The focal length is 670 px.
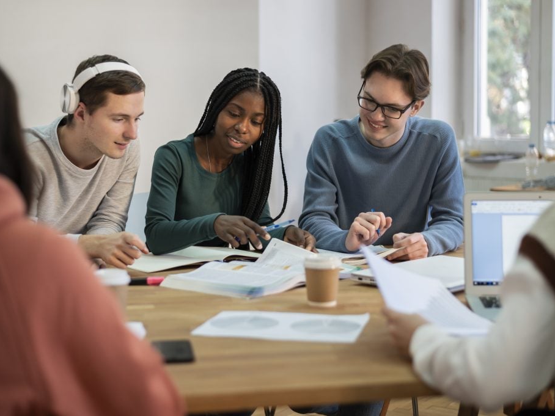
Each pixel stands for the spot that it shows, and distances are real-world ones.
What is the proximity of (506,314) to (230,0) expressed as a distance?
296 centimetres

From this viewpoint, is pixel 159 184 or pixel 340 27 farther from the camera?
pixel 340 27

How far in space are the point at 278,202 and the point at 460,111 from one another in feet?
4.48

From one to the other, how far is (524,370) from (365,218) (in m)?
1.10

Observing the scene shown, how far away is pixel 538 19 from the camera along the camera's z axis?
148 inches

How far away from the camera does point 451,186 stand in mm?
2302

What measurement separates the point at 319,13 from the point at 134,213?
1680 millimetres

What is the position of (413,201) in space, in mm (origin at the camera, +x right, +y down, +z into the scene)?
(475, -23, 2340)

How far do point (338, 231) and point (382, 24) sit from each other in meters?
2.48

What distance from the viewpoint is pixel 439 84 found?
4047mm

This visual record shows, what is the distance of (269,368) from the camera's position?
3.28ft

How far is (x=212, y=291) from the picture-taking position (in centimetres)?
152

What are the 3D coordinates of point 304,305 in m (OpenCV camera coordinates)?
(0.06, 0.20, 1.39)

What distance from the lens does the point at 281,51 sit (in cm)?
369

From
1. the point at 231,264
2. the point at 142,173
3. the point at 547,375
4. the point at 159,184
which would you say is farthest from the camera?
the point at 142,173

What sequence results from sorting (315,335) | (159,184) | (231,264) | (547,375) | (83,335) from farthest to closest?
(159,184)
(231,264)
(315,335)
(547,375)
(83,335)

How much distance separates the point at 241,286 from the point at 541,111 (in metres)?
2.90

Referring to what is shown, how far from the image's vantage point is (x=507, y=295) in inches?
34.1

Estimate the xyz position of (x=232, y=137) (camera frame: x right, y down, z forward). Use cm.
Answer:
(-15, -24, 224)

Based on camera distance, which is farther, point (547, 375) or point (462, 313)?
point (462, 313)

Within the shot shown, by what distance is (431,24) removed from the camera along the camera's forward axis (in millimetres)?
3937

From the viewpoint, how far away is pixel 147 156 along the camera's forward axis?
3338mm
